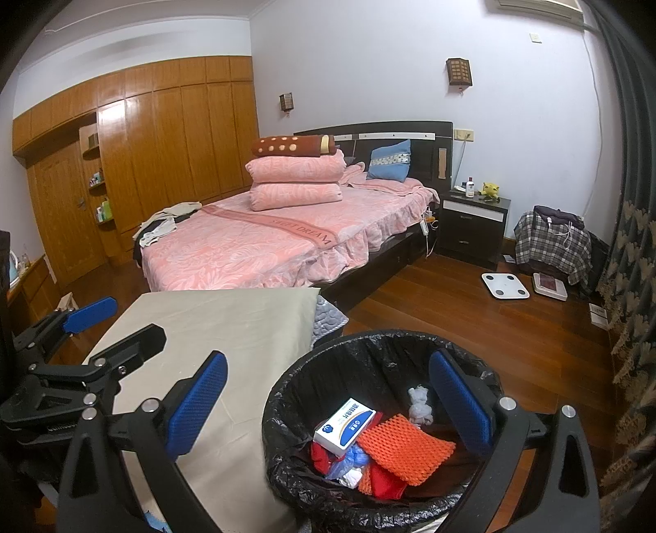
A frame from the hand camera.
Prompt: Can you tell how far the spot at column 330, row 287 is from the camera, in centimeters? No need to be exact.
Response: 112 centimeters.

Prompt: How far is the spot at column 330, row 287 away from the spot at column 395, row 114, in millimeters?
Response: 1793 millimeters.

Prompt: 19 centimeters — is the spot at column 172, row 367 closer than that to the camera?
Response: No.

